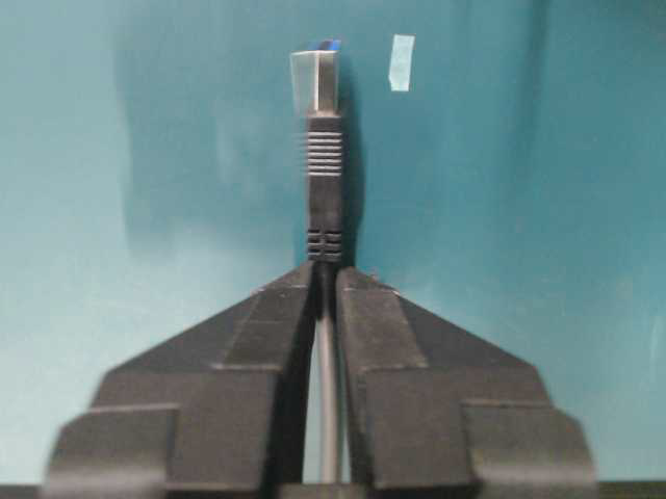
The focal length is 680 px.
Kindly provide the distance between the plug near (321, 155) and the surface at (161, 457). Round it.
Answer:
10 cm
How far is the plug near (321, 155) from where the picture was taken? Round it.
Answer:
16 cm
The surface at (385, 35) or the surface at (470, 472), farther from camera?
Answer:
the surface at (385, 35)
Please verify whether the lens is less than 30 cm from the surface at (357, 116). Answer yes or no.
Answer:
yes
